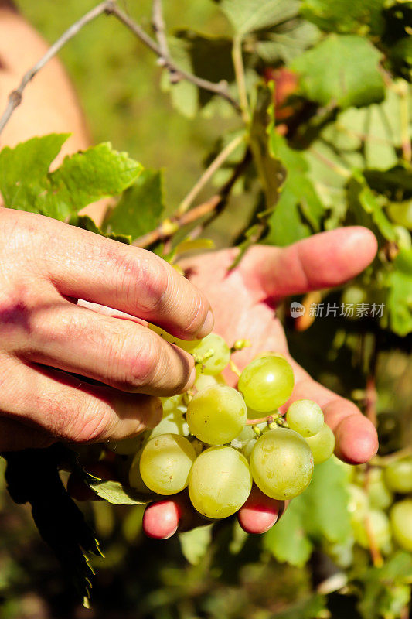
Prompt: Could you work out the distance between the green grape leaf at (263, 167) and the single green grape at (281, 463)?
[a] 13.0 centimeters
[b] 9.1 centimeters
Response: [a] 13.0 centimeters

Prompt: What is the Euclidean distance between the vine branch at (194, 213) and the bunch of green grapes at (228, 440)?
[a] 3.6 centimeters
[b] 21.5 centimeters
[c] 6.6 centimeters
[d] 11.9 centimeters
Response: [d] 11.9 centimeters

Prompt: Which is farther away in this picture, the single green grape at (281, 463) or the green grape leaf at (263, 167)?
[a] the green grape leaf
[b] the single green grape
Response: [a] the green grape leaf

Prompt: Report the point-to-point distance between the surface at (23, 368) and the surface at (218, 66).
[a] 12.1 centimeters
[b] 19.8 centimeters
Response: [b] 19.8 centimeters

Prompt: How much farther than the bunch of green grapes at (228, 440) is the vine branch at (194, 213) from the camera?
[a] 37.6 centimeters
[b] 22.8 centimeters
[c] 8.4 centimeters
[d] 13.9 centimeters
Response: [c] 8.4 centimeters

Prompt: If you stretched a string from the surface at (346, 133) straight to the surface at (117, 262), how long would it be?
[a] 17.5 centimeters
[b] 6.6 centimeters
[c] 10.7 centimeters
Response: [a] 17.5 centimeters

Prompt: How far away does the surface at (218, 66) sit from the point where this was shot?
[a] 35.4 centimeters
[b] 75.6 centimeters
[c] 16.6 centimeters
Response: [a] 35.4 centimeters

